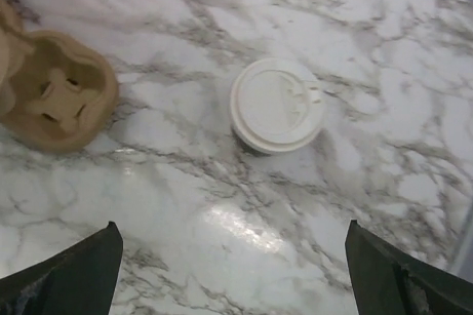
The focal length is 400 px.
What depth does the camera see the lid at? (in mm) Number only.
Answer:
359
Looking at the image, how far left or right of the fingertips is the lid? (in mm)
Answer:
33 right
